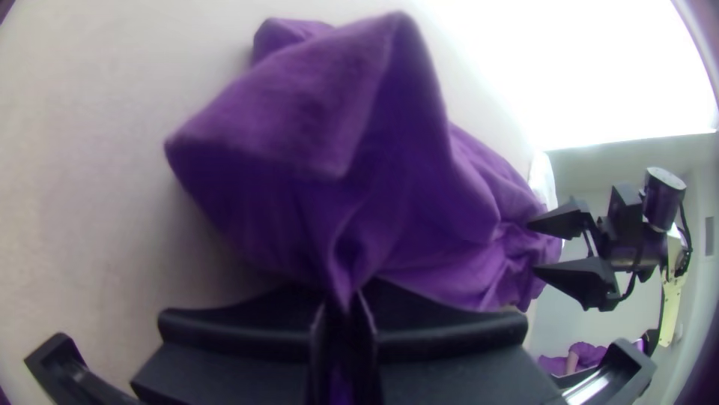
the t-shirt seen at x=300, y=120 further than 40 mm from cam
Yes or no?
Yes.
As seen in the photo, which lies farther from the camera: point x=526, y=109 or point x=120, y=208?
Point x=526, y=109.
How much further from the camera does point x=526, y=28 appear to be than point x=199, y=84?
~247 mm.
How far are the t-shirt seen at x=300, y=120 and point x=199, y=84 from each other?
~58 mm.
